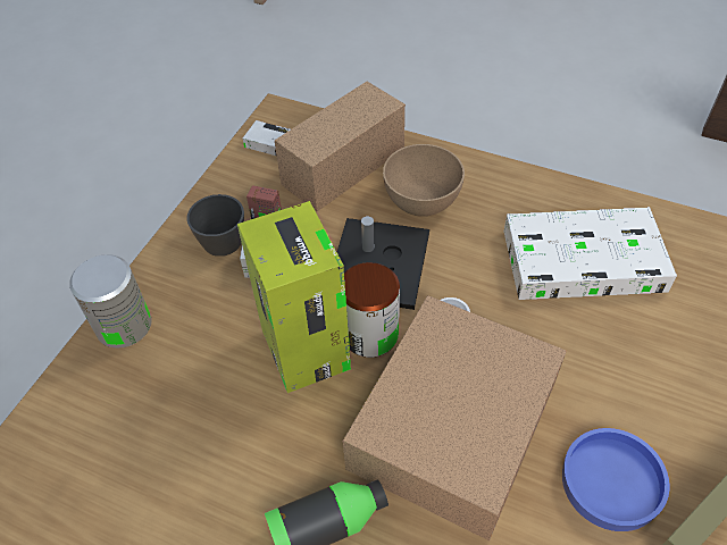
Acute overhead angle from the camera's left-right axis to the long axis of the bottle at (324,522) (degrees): 23
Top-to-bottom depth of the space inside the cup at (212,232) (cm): 5
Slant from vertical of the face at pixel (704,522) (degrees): 90
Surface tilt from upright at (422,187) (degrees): 90
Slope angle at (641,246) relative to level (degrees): 0
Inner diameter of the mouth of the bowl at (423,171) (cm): 11
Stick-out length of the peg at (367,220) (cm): 6
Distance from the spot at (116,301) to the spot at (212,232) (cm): 23
